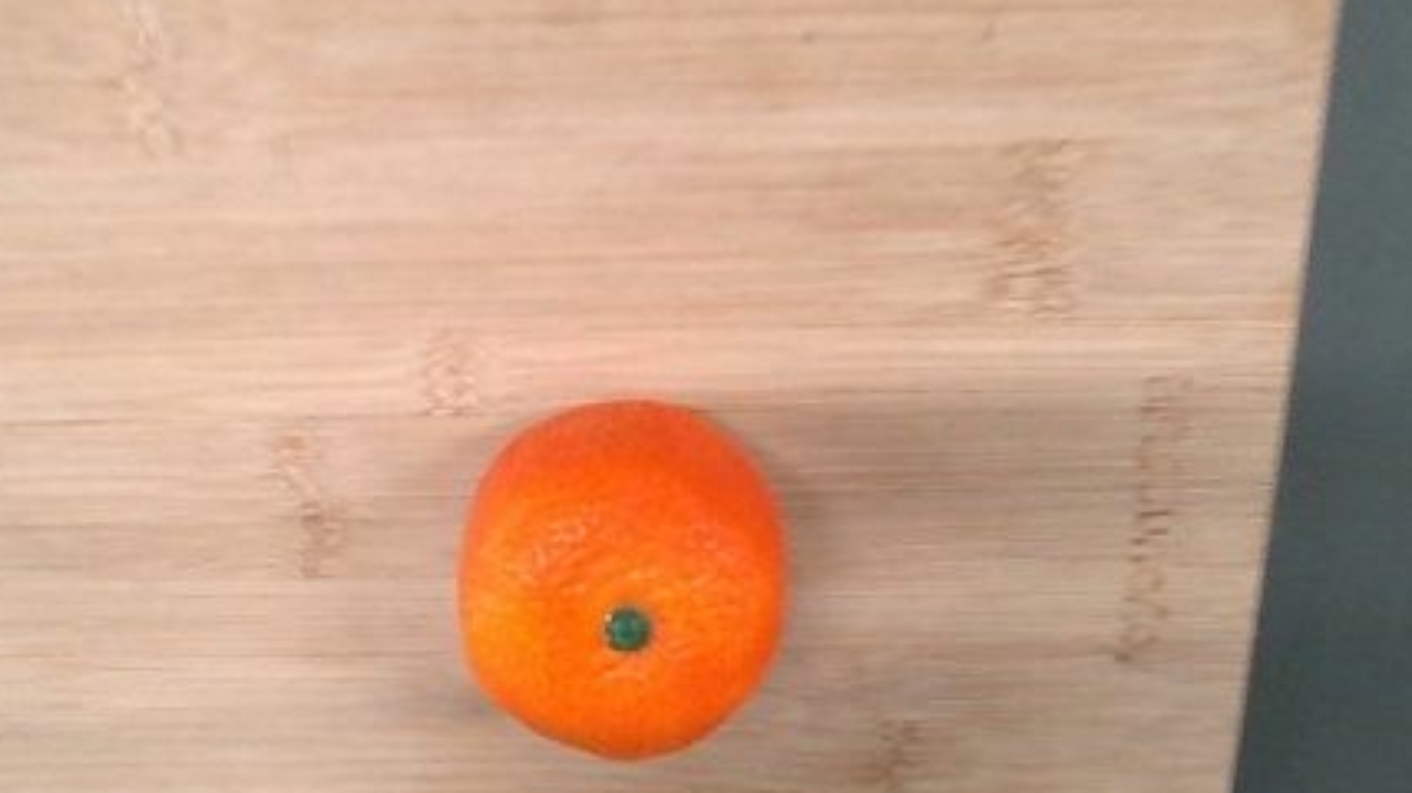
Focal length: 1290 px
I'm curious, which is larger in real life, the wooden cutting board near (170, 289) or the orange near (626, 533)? the wooden cutting board
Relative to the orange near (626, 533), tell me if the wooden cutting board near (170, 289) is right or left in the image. left
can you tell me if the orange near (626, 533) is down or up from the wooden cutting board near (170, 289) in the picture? down
